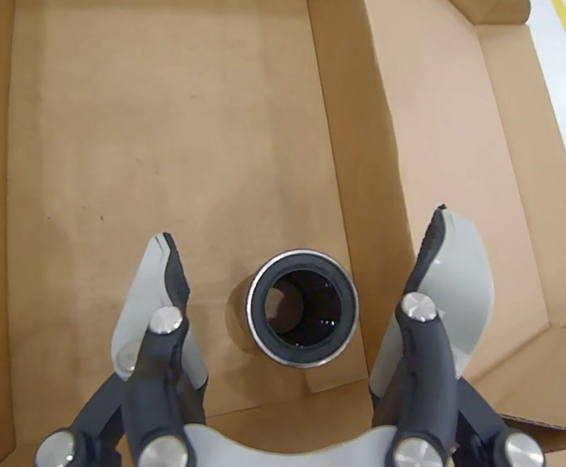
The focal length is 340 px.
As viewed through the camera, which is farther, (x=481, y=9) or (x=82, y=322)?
(x=481, y=9)

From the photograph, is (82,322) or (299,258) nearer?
(299,258)

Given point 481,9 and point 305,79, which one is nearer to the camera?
point 305,79

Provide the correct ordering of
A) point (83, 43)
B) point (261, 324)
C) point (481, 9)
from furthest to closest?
point (481, 9), point (83, 43), point (261, 324)

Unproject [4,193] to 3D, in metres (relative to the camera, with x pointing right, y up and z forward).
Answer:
(-0.158, 0.023, 0.197)

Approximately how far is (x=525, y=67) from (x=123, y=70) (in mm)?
380

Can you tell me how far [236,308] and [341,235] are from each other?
3.37 inches

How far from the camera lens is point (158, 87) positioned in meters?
0.23

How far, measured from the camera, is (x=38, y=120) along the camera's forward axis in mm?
210

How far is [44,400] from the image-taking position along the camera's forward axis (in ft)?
0.61

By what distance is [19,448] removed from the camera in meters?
0.18

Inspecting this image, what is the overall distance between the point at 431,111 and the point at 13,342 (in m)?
0.28

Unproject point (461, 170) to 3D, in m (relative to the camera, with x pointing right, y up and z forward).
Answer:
(0.123, 0.044, 0.227)

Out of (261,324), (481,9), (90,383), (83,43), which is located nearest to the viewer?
(261,324)

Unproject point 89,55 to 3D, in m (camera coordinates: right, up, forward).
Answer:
(-0.126, 0.115, 0.223)

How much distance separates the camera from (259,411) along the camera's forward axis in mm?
200

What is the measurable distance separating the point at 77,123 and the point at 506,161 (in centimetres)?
34.8

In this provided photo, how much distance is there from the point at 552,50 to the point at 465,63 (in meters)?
1.49

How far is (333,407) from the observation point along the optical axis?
192mm

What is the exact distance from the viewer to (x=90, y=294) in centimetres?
20.0

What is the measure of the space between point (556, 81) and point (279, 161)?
5.173 ft

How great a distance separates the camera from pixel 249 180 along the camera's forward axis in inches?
9.04

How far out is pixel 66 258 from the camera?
20.1cm
